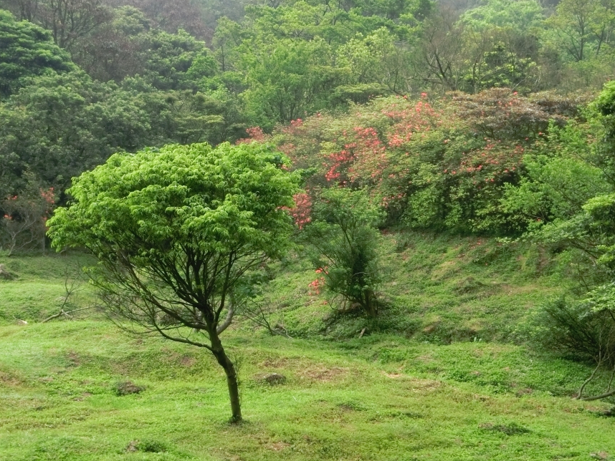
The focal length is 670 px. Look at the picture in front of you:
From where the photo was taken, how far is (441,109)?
77.4 feet

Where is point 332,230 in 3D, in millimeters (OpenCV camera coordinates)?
(685, -10, 18104)

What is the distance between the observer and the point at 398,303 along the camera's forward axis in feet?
63.2

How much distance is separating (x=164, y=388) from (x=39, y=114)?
17.8m

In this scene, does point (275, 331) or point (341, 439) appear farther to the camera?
point (275, 331)

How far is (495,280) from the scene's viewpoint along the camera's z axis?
19385 mm

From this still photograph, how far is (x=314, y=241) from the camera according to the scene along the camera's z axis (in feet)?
60.1

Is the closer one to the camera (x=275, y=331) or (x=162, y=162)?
(x=162, y=162)

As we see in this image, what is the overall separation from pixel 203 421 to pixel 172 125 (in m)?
23.3

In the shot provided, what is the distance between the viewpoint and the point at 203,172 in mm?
9187

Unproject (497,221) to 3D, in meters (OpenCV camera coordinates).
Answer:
(5.70, -0.27, 20.16)

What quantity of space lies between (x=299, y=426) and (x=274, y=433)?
0.62 meters

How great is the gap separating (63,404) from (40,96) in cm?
1865

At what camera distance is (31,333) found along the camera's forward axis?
1735 centimetres

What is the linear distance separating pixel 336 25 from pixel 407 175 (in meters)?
20.3

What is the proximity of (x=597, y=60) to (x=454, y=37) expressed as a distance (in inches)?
328

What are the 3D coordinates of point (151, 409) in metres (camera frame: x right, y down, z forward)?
(-2.74, 3.14, 11.87)

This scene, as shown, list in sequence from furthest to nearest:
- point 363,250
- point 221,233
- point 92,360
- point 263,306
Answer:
point 263,306 → point 363,250 → point 92,360 → point 221,233

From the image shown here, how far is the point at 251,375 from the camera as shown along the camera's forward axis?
47.2ft

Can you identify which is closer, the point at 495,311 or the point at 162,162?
the point at 162,162

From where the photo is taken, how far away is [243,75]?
4048 cm

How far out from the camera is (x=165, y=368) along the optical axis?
593 inches

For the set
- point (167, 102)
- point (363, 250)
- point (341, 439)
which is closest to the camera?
point (341, 439)
